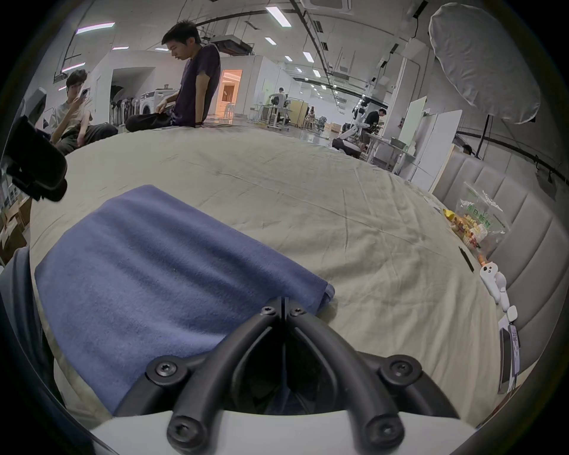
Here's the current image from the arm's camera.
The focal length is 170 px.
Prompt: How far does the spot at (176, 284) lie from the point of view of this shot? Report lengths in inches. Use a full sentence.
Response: The spot at (176, 284) lies at roughly 4.3 in from the camera.

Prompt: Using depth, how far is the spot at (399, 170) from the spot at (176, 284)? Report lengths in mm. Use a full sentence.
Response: The spot at (399, 170) and the spot at (176, 284) are 4581 mm apart.

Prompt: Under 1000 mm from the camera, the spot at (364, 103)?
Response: No

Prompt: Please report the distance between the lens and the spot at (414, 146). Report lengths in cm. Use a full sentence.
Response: Measured from the camera, the spot at (414, 146) is 256.5 cm away.

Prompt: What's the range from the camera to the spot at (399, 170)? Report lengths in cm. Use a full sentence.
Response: The range from the camera to the spot at (399, 170) is 335.6 cm.

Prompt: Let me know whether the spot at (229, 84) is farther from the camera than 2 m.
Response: Yes

